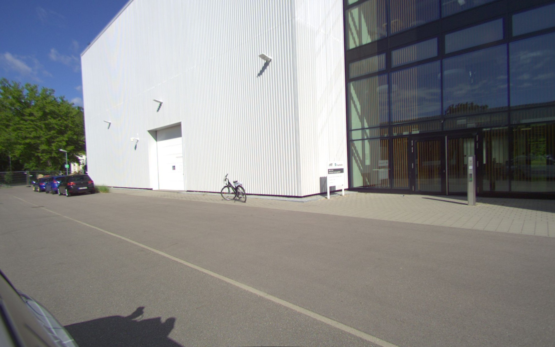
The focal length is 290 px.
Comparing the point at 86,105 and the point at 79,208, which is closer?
the point at 79,208

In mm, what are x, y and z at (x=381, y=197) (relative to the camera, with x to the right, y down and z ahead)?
(4417, 975, 11764)

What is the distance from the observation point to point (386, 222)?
689 centimetres

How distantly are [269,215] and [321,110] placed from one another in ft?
20.6

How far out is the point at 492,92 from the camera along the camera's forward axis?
411 inches

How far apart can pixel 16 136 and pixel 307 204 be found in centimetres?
4810

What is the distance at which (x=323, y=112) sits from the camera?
12.9 meters

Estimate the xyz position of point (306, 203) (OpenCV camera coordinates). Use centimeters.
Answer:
(125, 113, 1087)

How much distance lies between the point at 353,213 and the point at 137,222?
6563mm

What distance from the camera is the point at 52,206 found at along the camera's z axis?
50.8 feet

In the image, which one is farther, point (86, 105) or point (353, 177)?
point (86, 105)

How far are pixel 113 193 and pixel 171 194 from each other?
6521 mm

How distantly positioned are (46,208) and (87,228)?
8.64 meters

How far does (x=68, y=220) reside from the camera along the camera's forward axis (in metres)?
10.2

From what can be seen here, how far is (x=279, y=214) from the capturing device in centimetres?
883

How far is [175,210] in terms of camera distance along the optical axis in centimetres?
1103

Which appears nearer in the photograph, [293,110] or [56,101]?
[293,110]

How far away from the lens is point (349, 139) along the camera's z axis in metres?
14.4

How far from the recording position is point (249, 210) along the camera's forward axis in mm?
10056

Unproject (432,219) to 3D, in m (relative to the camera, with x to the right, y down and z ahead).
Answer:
(3.82, 1.10, 6.93)

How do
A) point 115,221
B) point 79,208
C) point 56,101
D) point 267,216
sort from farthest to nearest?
1. point 56,101
2. point 79,208
3. point 115,221
4. point 267,216

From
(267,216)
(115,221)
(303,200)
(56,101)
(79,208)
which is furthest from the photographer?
(56,101)

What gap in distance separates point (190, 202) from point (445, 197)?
10501 mm
